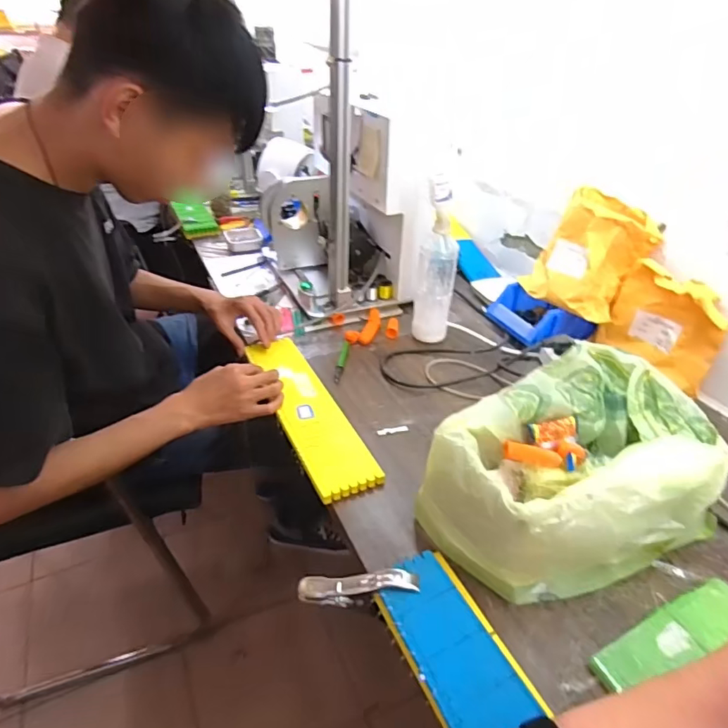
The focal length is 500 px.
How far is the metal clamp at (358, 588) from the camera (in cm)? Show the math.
Edges: (297, 594), (418, 583)
True size: about 11.9 cm
Size in pixels = sqrt((418 - 297)^2 + (594 - 583)^2) = 121 px
Distance = focal length * true size / size in pixels = 500 * 11.9 / 121 = 49.2 cm
